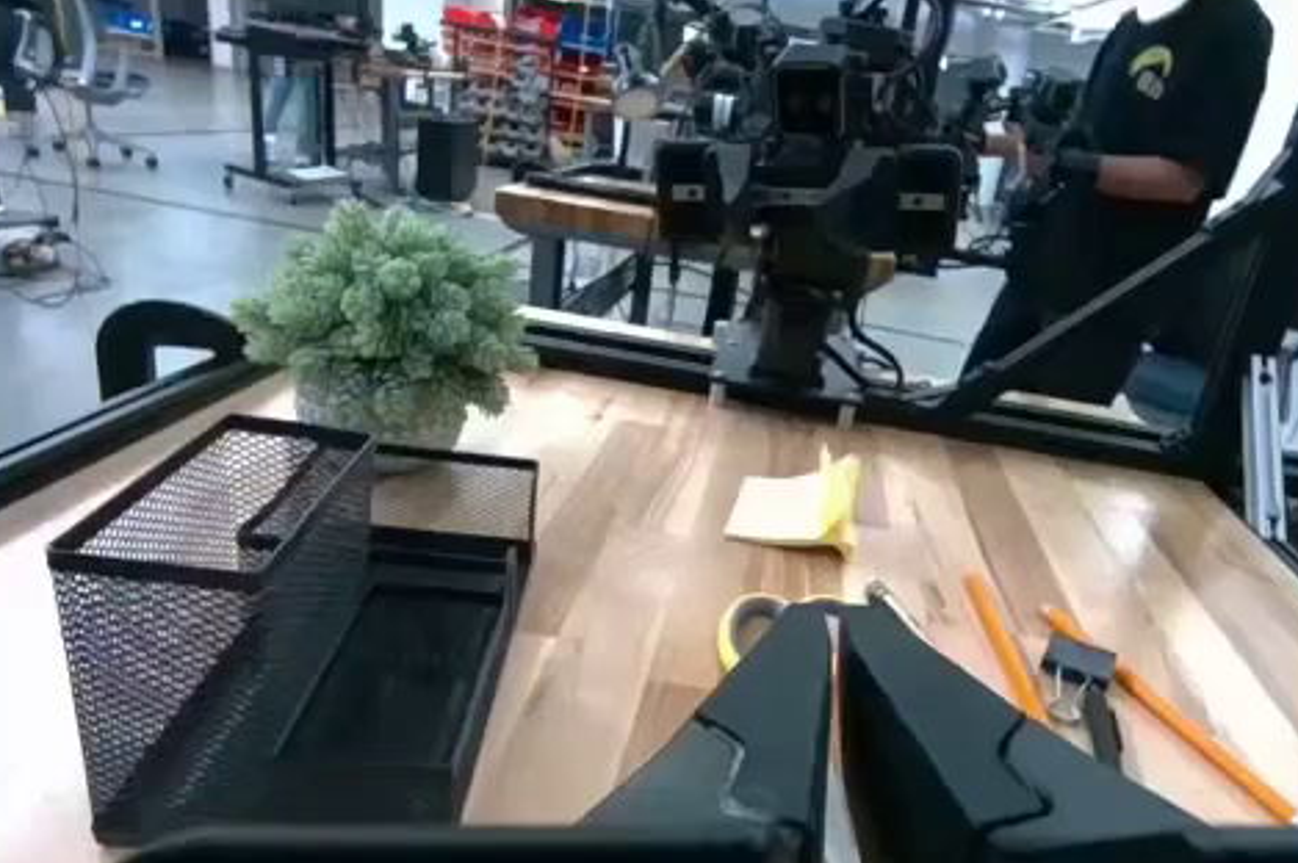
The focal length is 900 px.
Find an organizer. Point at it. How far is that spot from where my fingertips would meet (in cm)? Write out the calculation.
Where the fingertips would meet: at (850, 651), depth ≈ 11.0 cm
Organizer: at (291, 587), depth ≈ 27.4 cm
Ahead = object depth - fingertip depth = 27.4 - 11.0 = 16.4 cm
Right of the fingertips ≈ -15.7 cm
Down from the fingertips ≈ 1.0 cm
Total distance = √(ahead² + right² + down²) = √(16.4² + (-15.7)² + 1.0²) = 22.7 cm
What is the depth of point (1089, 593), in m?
0.539
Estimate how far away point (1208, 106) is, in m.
1.720
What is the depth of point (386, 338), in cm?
46.0
